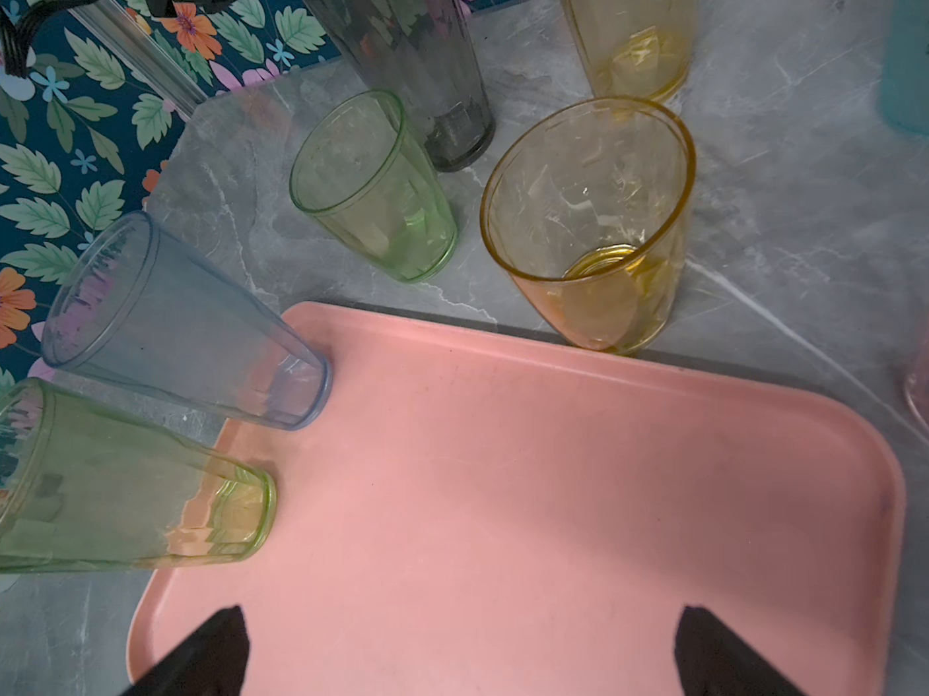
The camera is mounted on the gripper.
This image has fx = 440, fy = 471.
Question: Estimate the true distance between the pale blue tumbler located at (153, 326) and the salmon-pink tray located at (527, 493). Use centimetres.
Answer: About 19.7 centimetres.

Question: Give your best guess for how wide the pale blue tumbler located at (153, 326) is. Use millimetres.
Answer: I'd say 72 millimetres.

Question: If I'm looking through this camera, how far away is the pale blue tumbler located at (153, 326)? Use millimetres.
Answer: The depth is 208 millimetres.

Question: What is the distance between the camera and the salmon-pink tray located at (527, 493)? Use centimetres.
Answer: 23.0 centimetres, roughly.

